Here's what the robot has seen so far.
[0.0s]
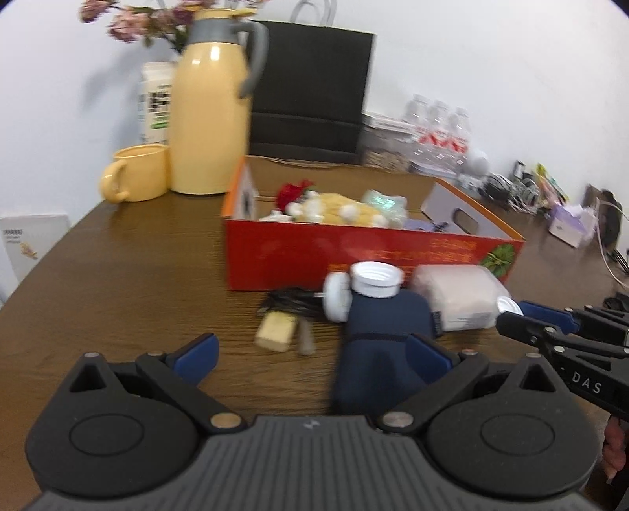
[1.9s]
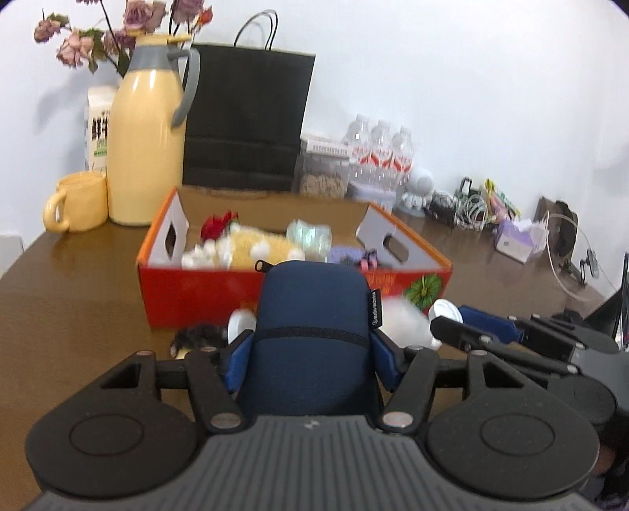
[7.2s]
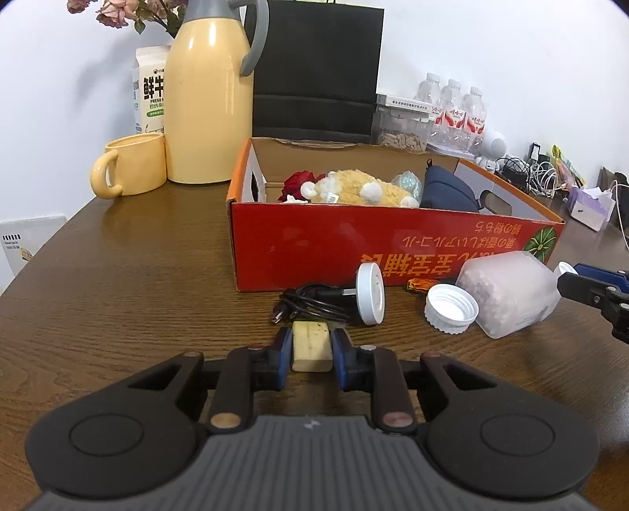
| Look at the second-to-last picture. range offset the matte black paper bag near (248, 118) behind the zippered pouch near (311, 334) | 38.4 centimeters. |
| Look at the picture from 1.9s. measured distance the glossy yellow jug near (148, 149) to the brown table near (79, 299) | 24.1 centimeters. |
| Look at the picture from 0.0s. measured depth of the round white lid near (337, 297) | 21.9 centimeters. |
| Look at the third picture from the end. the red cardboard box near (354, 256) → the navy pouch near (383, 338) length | 8.3 centimeters. |
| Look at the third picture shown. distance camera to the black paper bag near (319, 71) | 44.4 centimeters. |
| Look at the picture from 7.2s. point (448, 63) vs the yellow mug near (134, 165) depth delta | 19.1 centimeters. |
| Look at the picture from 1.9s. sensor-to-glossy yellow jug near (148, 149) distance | 36.4 centimeters. |
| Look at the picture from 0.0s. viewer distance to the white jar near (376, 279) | 22.3 centimeters. |
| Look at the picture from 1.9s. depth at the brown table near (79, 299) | 24.1 centimeters. |
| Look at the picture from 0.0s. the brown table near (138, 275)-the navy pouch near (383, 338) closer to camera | The navy pouch. |
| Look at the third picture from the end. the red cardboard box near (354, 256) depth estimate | 24.7 centimeters. |
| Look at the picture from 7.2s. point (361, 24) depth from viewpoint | 38.9 centimeters. |
